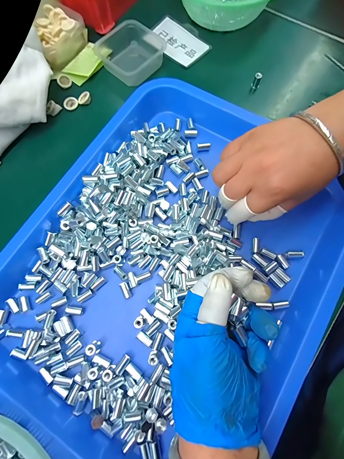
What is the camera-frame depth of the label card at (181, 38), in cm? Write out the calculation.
Opposite edges: (155, 26), (199, 58)
True size parallel to the image plane ~ 8.4 cm
Apparent size = sqrt((199 - 155)**2 + (58 - 26)**2) = 54 px
Focal length ~ 230 px
Depth = focal length * true size / apparent size = 230 * 8.4 / 54 = 35.8 cm
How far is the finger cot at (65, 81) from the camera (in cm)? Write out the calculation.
Opposite edges: (56, 81), (72, 81)
True size parallel to the image plane ~ 2.2 cm
Apparent size = 72 - 56 = 16 px
Depth = focal length * true size / apparent size = 230 * 2.2 / 16 = 31.6 cm
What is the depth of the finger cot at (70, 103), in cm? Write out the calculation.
Opposite edges: (63, 103), (78, 103)
True size parallel to the image plane ~ 2.2 cm
Apparent size = 78 - 63 = 15 px
Depth = focal length * true size / apparent size = 230 * 2.2 / 15 = 33.7 cm
